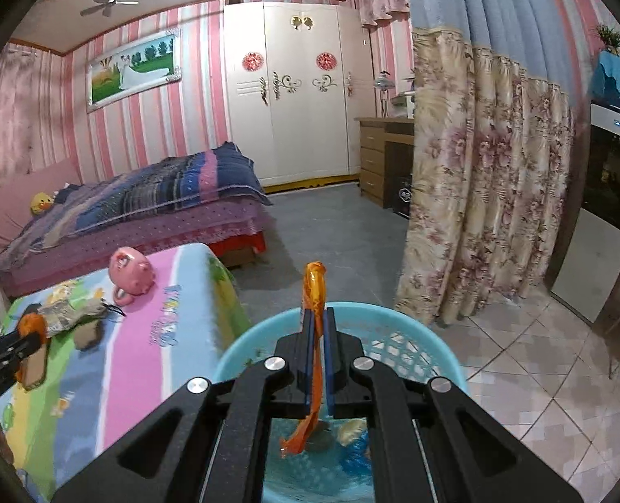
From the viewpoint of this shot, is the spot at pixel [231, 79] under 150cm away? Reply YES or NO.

NO

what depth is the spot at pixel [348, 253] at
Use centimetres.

139.7cm

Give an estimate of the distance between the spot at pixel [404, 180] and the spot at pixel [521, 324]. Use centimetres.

127.8cm

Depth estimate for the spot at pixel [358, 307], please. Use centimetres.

29.7cm

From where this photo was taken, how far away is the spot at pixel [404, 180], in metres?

1.695m

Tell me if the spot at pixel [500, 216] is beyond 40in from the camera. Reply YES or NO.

NO

